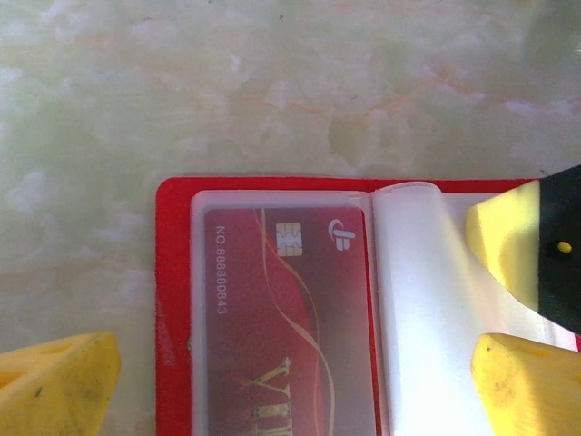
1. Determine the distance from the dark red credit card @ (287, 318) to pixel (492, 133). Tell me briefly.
12 centimetres
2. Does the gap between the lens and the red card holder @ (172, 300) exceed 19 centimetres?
No.
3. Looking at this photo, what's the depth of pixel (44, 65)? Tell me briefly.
Maybe 12 centimetres.
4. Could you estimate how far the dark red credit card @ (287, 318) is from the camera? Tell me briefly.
Close to 11 centimetres.
